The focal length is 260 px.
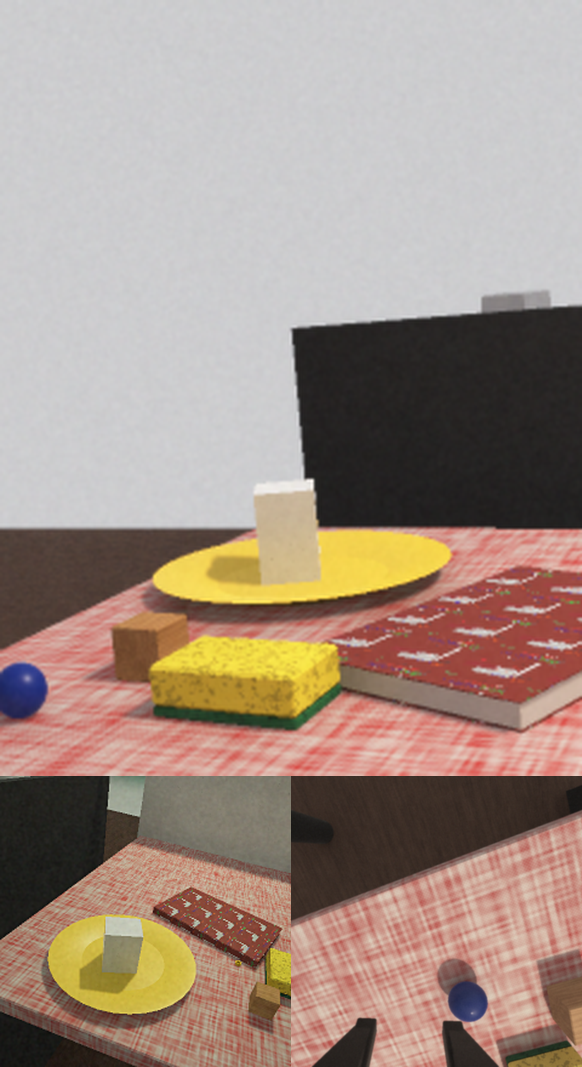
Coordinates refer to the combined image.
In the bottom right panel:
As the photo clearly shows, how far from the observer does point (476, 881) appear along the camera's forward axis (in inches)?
7.48

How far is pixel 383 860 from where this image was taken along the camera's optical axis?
1043 millimetres

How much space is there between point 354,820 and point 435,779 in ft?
1.12

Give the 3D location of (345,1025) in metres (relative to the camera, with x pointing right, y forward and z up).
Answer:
(-0.078, 0.213, -0.089)

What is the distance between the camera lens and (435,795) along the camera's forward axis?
3.273ft

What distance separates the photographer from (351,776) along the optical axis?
948mm

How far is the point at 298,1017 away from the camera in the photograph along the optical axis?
20.7cm

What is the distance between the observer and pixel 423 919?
194mm

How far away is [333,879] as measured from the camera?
3.419ft

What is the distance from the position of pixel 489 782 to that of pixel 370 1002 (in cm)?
102.4

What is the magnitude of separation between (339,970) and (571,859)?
0.19 metres

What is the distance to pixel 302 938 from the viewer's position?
0.620 ft

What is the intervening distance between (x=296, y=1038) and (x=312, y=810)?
0.99 metres

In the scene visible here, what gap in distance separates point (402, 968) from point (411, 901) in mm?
55

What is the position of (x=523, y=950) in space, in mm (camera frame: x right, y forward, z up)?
(66, 208, -23)

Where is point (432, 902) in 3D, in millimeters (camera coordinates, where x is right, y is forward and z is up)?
(-4, 191, 14)

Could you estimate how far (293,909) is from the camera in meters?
1.06
